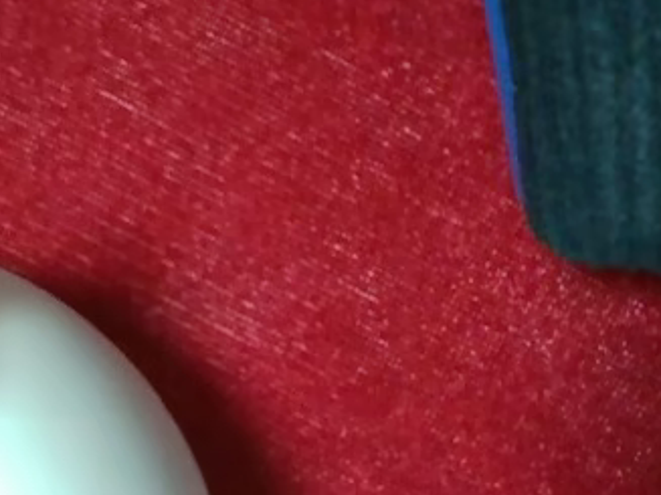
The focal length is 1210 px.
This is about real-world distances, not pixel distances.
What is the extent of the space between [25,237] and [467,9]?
0.062 m

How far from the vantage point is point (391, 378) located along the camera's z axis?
0.159 metres

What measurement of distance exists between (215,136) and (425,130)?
26mm

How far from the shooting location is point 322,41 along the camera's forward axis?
0.151m

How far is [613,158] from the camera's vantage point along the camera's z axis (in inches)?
5.08

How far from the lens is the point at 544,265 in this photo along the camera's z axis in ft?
0.516

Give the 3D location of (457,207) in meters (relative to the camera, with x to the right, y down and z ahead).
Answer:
(0.016, -0.005, 0.155)

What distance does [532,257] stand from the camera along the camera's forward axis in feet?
0.515

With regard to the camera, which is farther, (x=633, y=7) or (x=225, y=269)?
(x=225, y=269)

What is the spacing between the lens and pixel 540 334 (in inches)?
6.25

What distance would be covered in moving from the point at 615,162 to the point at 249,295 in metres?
0.050

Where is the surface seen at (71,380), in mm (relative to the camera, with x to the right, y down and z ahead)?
(-25, 13, 116)

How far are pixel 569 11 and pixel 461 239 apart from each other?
1.51 inches

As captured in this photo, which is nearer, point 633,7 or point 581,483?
point 633,7

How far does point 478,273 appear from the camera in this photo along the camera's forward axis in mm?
157

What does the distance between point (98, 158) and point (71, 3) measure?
0.019 m

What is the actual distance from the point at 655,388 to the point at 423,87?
0.049 metres

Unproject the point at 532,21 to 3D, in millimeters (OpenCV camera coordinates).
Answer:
(21, -23, 129)

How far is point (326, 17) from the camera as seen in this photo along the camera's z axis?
0.150 metres

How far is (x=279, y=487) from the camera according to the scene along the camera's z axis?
0.529ft

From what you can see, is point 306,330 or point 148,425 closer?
point 148,425
